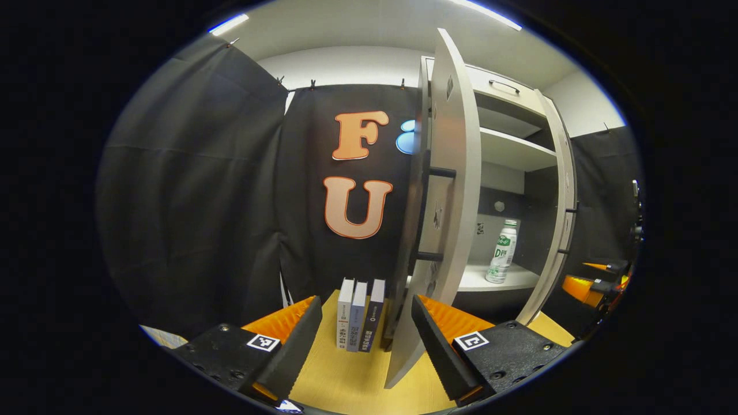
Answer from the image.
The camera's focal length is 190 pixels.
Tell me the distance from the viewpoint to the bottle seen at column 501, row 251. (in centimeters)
I'd estimate 40.4 centimeters.

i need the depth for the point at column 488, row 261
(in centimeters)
60.7 centimeters from the camera.

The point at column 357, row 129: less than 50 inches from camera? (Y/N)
Y.

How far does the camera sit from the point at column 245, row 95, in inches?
Looks like 21.8 inches.

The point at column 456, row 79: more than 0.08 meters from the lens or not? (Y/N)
Y.

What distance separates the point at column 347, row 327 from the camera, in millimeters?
Looks like 428 millimeters.

